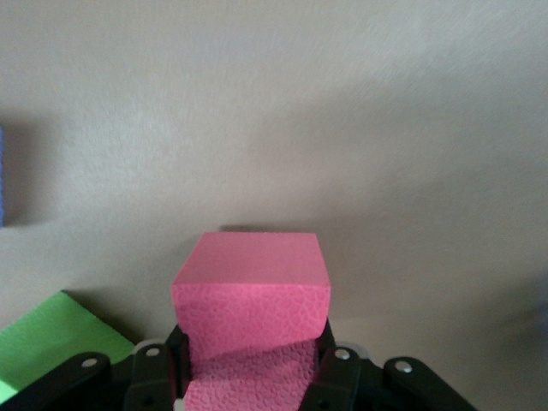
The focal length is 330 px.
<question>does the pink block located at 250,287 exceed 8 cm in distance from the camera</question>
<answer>Yes</answer>
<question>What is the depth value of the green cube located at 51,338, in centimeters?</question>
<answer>17.3 cm</answer>
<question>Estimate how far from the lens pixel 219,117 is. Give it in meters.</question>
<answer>0.175 m</answer>
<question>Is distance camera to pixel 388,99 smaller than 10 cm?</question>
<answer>No</answer>
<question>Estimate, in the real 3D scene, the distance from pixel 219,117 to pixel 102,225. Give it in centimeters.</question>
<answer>9.2 cm</answer>
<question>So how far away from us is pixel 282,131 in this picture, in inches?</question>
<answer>6.9 in</answer>
